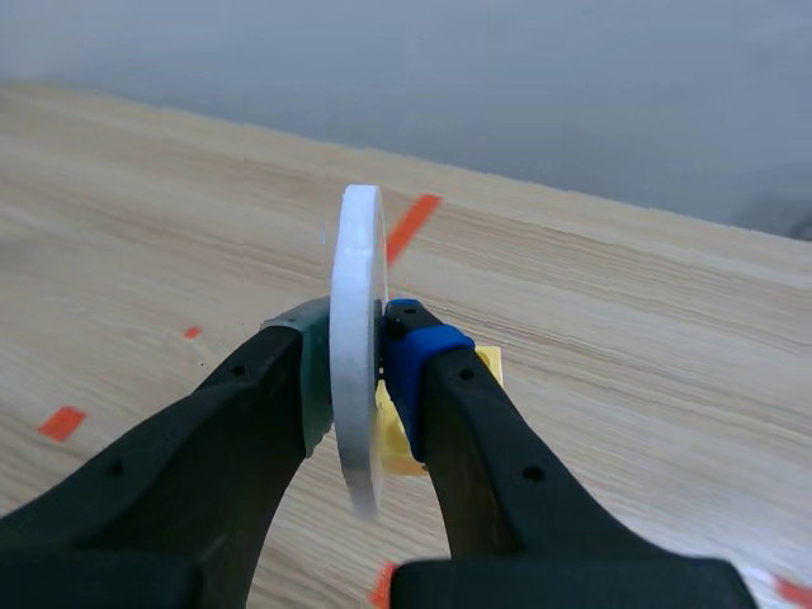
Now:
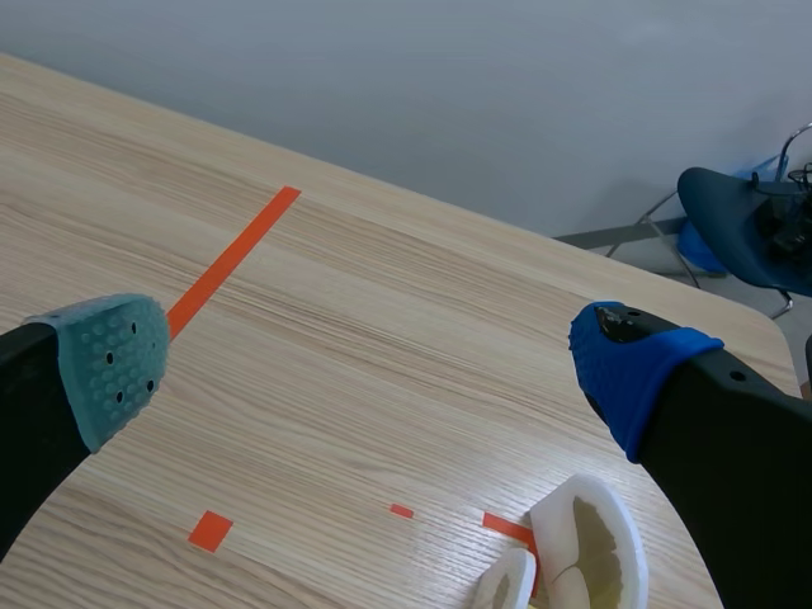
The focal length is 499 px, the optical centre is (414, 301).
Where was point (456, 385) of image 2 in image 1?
[685, 402]
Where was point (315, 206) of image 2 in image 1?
[461, 210]
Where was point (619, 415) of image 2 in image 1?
on the gripper
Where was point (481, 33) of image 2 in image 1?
[595, 49]
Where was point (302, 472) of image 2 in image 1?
hidden
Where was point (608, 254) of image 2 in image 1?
hidden
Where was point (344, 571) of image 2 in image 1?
out of view
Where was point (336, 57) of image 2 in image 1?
[446, 88]
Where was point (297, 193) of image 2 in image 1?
[439, 199]
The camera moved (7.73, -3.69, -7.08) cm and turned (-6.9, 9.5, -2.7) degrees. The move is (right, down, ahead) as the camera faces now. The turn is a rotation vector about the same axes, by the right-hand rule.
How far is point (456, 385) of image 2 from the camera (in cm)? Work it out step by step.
In image 1: (685, 402)
Lens distortion: small
Corrected for the turn = (685, 402) rotated by (6.9, -9.5, 2.7) degrees = (579, 345)
Shift in x = 579 - 456 = 123 px
Pixels from centre = 579 - 414 = 165 px
Depth = (focal length * move right - pixels from centre * move ahead) / shift = (499 * 7.73 - 165 * (-7.08)) / 123 = (3857.27 - (-1168.2)) / 123 = 5025.47 / 123 = 40.9 cm
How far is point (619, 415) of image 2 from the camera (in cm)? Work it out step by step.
In image 1: it moves with the camera, so can't triangulate
Depth ≈ 9.4 cm
